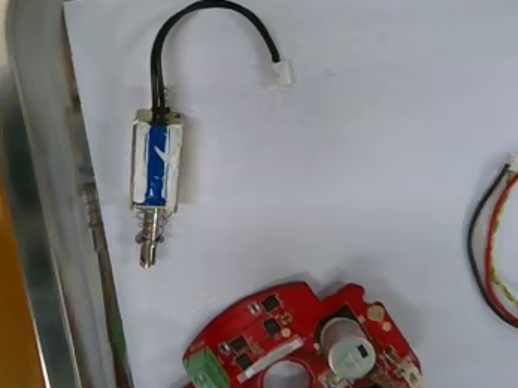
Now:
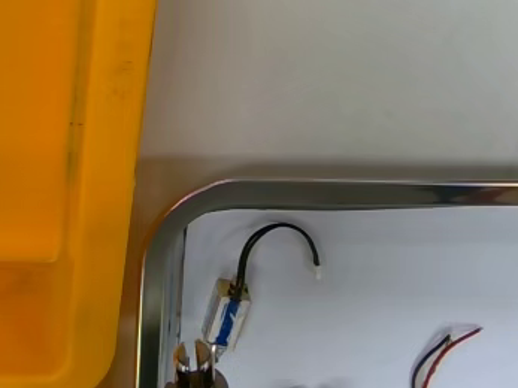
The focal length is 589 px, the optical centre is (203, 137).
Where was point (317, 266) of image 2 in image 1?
[278, 64]
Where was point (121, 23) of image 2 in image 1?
out of view
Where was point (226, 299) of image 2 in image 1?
[144, 126]
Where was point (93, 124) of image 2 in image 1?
out of view
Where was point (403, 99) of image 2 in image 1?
out of view
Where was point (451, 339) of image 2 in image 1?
[512, 171]
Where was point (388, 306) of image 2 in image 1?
[405, 127]
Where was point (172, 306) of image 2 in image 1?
[64, 151]
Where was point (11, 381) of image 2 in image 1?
out of view
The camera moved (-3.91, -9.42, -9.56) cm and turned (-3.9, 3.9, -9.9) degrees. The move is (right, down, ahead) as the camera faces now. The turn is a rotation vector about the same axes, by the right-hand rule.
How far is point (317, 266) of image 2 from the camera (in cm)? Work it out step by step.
In image 1: (278, 64)
Lens distortion: small
With the camera's turn undone = (278, 64) rotated by (3.9, -3.9, 9.9) degrees = (253, 34)
Parallax in y = 34 − 266 = -232 px
Pixels from centre = 34 − 137 = -103 px
Depth = (focal length × move down − pixels from centre × move ahead) / parallax = (589 × (-9.42) − (-103) × (-9.56)) / (-232) = (-5548.38 − 984.68) / (-232) = -6533.06 / (-232) = 28.2 cm
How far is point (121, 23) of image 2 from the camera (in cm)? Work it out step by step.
In image 1: out of view, so can't triangulate
Depth by eye ≈ 16.4 cm
